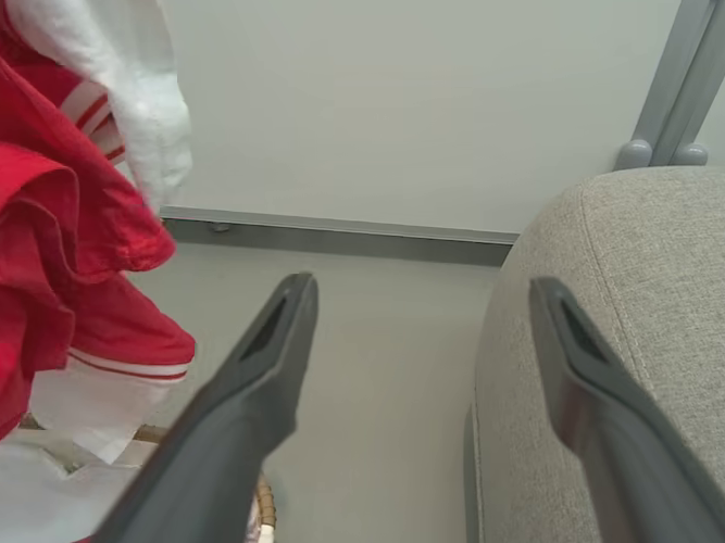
Range to the grey metal post at x=714, y=8? If it isn't there, say "none".

Somewhere near 52.5 cm.

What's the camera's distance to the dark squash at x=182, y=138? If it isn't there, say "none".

none

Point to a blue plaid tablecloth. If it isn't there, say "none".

none

Depth reading at the surface at x=370, y=417?

About 61.1 cm from the camera.

I want to know how far the surface at x=697, y=338 is from the camera.

The depth is 25.0 cm.

